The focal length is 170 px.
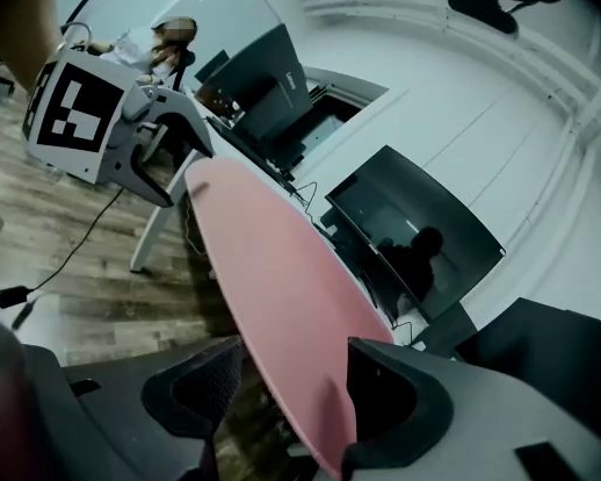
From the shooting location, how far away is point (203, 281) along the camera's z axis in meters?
1.001

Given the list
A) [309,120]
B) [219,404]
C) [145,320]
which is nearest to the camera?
[219,404]

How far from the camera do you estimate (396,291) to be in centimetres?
60.8

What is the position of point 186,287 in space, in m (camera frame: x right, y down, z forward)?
(-0.651, 0.263, 0.865)

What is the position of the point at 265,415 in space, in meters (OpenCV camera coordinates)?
(-0.167, 0.894, 0.649)

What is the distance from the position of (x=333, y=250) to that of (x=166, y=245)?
39.28 inches

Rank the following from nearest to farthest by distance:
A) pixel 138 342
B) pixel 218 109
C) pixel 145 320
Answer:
1. pixel 138 342
2. pixel 145 320
3. pixel 218 109

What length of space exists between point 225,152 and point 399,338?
0.721 meters

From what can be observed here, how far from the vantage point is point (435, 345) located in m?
0.493

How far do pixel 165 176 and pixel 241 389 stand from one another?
1.833m

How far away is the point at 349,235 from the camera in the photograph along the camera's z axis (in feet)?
2.477

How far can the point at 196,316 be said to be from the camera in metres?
0.797

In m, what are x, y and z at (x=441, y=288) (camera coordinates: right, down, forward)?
(0.445, 0.143, 0.465)

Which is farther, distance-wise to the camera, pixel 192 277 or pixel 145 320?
pixel 192 277

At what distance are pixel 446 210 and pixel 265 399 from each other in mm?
1194

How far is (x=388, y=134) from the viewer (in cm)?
92.4

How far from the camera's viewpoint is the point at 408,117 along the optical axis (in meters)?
0.886

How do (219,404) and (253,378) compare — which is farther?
(253,378)

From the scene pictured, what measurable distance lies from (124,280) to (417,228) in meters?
1.223

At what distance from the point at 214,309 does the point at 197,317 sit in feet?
0.425

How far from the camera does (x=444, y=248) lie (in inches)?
19.33

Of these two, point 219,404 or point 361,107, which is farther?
point 361,107

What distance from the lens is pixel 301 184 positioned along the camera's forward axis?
1090mm
